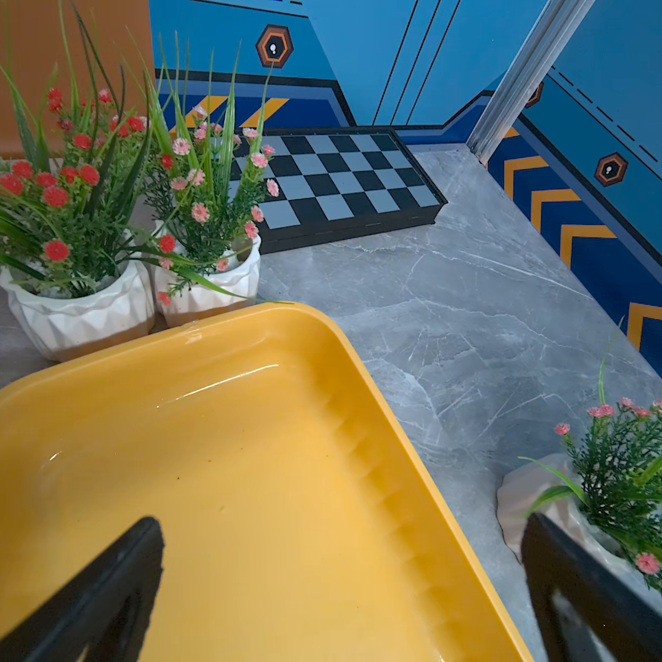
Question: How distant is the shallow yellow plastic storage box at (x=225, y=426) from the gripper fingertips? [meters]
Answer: The gap between the jaw tips and the shallow yellow plastic storage box at (x=225, y=426) is about 0.232 meters.

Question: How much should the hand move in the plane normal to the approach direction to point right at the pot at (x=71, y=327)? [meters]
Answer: To center the pot at (x=71, y=327) on the tool axis, the gripper moves 0.186 meters left and 0.027 meters down.

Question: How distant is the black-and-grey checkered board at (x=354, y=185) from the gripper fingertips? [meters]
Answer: The gap between the jaw tips and the black-and-grey checkered board at (x=354, y=185) is about 0.433 meters.

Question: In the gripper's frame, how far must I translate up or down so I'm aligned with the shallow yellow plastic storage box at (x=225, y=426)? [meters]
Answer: The TCP, moving up or down in the tool frame to center on the shallow yellow plastic storage box at (x=225, y=426), needs to go 0.118 meters down.

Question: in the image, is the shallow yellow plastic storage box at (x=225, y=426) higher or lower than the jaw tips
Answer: In the image, the shallow yellow plastic storage box at (x=225, y=426) appears higher than the jaw tips.

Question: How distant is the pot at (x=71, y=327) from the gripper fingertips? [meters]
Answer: The gap between the jaw tips and the pot at (x=71, y=327) is about 0.249 meters.

